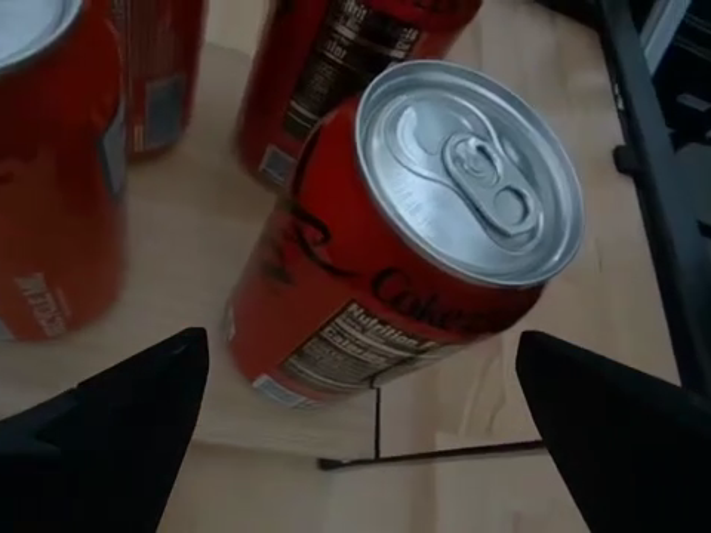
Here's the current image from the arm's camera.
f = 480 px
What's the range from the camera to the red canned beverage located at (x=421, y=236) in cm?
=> 8.9 centimeters
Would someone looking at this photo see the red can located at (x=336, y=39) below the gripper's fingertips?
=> no
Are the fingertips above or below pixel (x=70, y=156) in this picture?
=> below
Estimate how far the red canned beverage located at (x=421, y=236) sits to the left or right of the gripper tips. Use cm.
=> 0.8 centimeters right
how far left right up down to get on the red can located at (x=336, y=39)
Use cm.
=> 0.7 centimeters left, then 7.3 centimeters up
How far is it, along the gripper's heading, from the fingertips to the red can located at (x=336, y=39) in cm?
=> 6.9 centimeters
